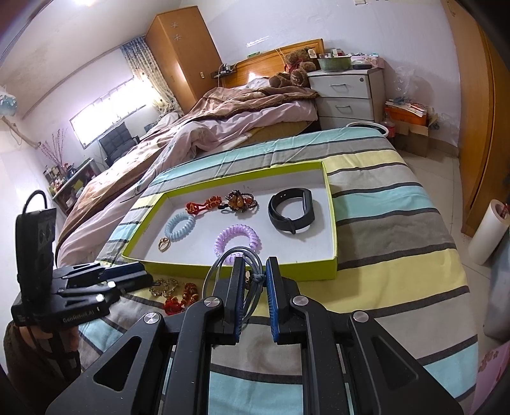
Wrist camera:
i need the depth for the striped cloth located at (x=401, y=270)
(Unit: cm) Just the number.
13.5

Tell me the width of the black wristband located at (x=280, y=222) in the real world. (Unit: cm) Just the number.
5.1

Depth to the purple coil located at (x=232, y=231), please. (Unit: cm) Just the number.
23.9

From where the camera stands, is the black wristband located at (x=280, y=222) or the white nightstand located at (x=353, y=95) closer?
black wristband

